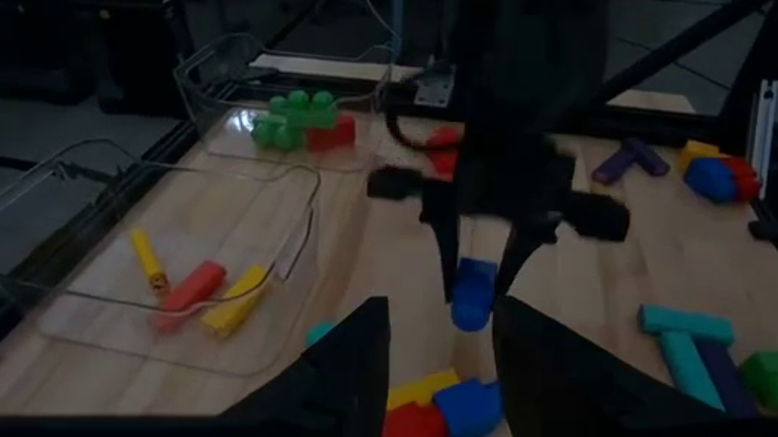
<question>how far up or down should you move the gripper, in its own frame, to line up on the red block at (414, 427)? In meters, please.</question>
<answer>down 0.18</answer>
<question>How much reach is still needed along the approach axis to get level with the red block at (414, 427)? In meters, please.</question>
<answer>0.17</answer>
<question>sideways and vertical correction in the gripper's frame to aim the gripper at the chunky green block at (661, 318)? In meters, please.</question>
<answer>right 0.22, then down 0.16</answer>
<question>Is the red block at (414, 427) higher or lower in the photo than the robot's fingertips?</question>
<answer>lower</answer>
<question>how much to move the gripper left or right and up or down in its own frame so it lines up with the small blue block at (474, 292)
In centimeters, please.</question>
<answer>right 4, then down 11</answer>
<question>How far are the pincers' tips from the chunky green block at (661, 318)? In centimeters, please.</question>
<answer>39</answer>
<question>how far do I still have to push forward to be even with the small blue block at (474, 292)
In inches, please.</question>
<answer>9</answer>
